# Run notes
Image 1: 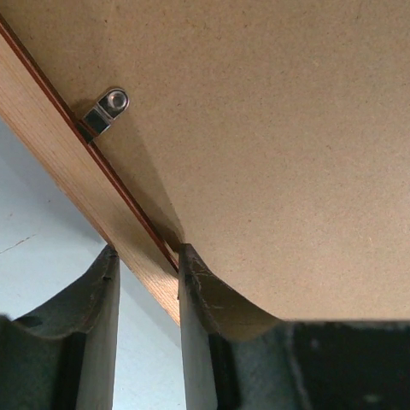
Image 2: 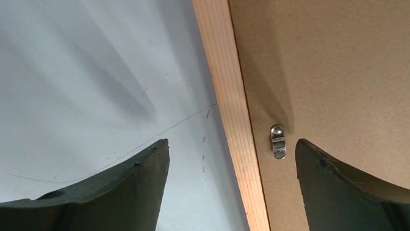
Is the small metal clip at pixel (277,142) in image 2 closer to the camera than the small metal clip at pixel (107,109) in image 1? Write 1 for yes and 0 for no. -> 0
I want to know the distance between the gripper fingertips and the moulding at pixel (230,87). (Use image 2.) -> 3.4cm
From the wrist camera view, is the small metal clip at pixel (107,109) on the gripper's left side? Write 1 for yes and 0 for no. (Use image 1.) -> 1
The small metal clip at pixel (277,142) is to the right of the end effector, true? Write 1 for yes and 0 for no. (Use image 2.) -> 1
